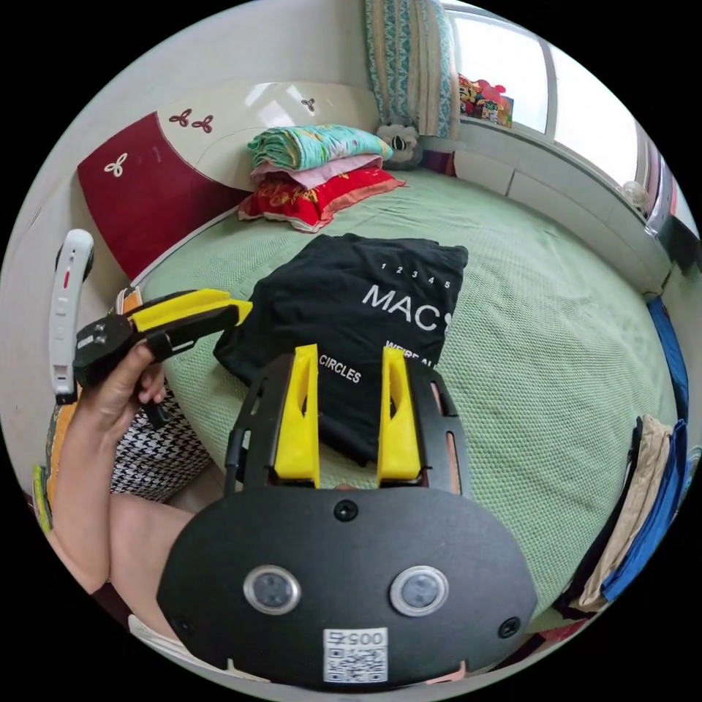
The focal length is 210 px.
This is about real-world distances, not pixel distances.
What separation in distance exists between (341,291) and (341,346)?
0.092 meters

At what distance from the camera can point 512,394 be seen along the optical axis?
0.778 feet

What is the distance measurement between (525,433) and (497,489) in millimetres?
86

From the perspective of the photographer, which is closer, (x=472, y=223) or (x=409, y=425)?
(x=409, y=425)

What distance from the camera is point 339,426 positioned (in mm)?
229

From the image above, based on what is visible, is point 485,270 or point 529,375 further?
point 485,270

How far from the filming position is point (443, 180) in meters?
0.843

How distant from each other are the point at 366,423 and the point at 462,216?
0.728m

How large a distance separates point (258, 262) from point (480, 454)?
56.6cm

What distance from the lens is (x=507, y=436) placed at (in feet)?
0.692

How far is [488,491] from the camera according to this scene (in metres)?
0.182

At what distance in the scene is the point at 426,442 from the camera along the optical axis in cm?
6.7

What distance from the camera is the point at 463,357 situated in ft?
0.887

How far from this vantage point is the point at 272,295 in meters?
0.292

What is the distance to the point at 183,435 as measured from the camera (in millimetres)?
457

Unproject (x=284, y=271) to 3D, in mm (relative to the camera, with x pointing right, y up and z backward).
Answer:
(-118, 143, -321)

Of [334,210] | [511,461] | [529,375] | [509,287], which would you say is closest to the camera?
[511,461]

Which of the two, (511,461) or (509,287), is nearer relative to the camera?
(511,461)

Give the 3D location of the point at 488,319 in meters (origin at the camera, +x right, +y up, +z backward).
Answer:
(0.227, 0.062, -0.301)

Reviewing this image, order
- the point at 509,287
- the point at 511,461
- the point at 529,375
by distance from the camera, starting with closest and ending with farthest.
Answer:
the point at 511,461, the point at 529,375, the point at 509,287

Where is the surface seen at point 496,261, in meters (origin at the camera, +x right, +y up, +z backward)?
(0.344, 0.227, -0.392)

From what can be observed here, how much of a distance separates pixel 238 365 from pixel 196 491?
29.55 inches
